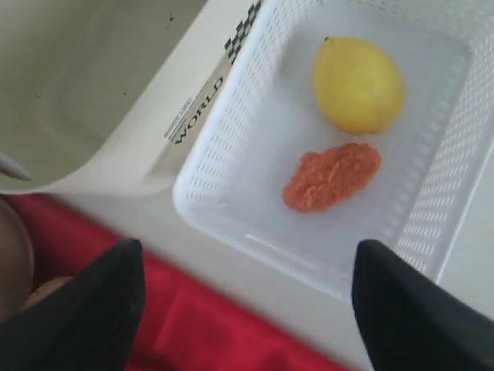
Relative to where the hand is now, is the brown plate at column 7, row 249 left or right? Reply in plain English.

Horizontally, the brown plate at column 7, row 249 is offset from the gripper to the left.

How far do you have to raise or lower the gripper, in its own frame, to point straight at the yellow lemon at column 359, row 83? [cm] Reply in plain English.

In gripper coordinates, the vertical correction needed to align with the yellow lemon at column 359, row 83 is 2.4 cm up.

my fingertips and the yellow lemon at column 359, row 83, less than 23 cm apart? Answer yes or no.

yes

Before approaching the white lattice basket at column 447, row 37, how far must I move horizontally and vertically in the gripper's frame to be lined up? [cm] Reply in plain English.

To line the gripper up with the white lattice basket at column 447, row 37 in its own frame, it should move 15.0 cm to the right and 4.7 cm up.

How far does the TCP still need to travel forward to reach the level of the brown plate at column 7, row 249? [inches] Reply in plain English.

Projected onto the approach axis, the distance from the fingertips to the brown plate at column 7, row 249 comes to 7.2 in.

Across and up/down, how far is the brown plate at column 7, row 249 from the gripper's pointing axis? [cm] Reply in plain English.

Aligning the claw with the brown plate at column 7, row 249 in the gripper frame takes 18.9 cm to the left and 11.2 cm down.

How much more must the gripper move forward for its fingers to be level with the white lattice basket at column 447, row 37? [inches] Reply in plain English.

Measured along the approach axis, the fingertips are short of the white lattice basket at column 447, row 37 by 8.5 in.

